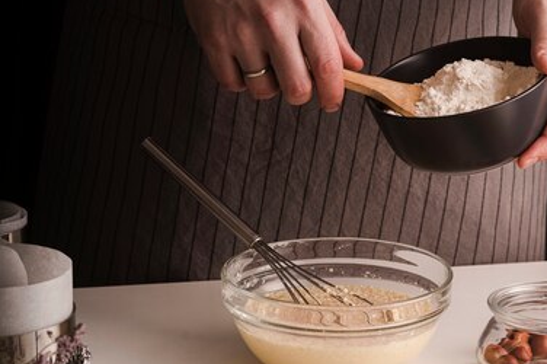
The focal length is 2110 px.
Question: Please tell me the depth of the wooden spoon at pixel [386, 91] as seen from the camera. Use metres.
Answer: It's roughly 1.784m from the lens.

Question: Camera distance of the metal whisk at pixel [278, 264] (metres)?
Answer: I'd estimate 1.784m.

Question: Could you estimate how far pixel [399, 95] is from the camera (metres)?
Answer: Around 1.787m.

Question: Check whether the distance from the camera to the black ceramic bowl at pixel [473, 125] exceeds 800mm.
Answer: yes

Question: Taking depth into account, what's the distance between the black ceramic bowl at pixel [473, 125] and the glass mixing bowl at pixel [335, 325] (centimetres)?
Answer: Around 19.7cm.

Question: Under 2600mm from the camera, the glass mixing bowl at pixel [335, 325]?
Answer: yes

